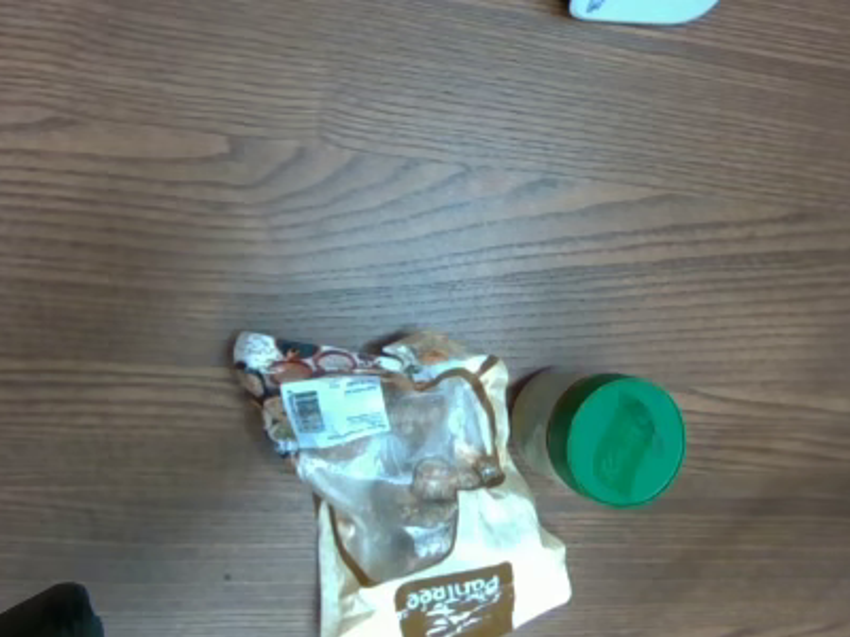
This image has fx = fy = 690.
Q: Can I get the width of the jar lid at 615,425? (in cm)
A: Around 6.9 centimetres across.
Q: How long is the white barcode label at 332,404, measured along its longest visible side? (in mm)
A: My estimate is 48 millimetres.
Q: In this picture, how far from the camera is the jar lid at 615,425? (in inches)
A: Somewhere near 13.4 inches.
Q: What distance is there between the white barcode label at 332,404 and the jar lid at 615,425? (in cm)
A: Around 14.1 centimetres.
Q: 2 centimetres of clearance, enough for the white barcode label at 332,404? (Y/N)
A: N
